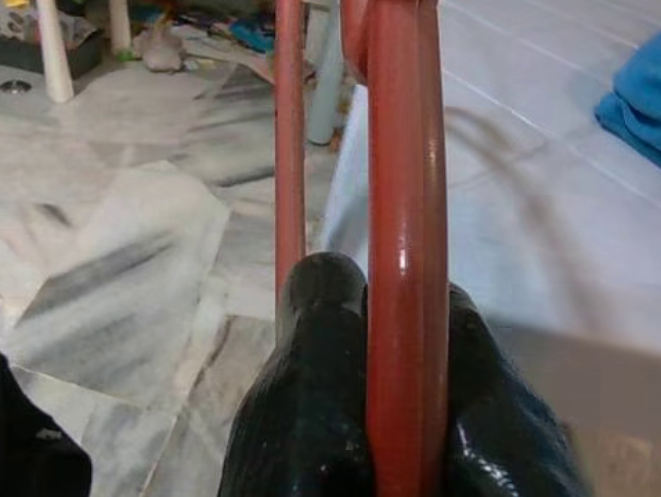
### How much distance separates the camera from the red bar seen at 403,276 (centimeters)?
Close to 6.0 cm.

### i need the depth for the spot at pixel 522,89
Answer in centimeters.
Roughly 29.2 cm.

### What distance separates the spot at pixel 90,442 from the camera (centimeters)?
It's about 83.4 cm away.

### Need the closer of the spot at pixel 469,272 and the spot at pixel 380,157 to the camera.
Should be the spot at pixel 380,157.

